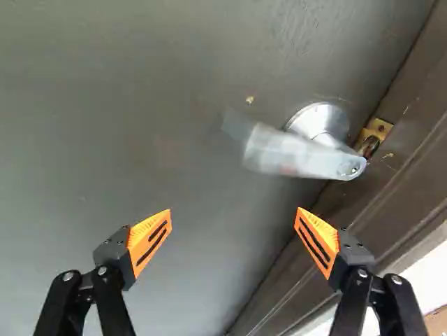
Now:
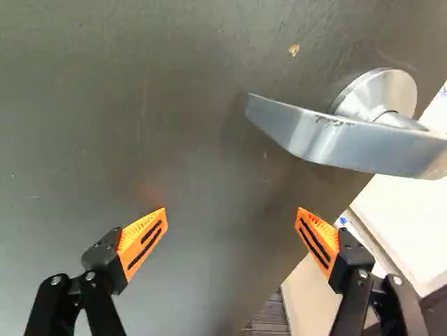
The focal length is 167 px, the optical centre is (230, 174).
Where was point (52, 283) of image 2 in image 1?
on the gripper
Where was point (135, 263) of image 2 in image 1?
on the gripper
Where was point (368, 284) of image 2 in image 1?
on the gripper
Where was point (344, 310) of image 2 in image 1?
on the gripper
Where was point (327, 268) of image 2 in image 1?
on the gripper
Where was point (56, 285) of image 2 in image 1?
on the gripper
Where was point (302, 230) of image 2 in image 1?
on the gripper
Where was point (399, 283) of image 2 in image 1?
on the gripper
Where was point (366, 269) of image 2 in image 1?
on the gripper
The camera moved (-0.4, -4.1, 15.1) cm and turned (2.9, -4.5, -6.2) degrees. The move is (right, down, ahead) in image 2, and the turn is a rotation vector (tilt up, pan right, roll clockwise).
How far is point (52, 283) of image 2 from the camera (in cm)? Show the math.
Same point in image 1: it moves with the camera, so can't triangulate
Depth by eye ≈ 9.4 cm
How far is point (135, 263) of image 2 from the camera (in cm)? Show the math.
Same point in image 1: it moves with the camera, so can't triangulate
Depth by eye ≈ 12.4 cm
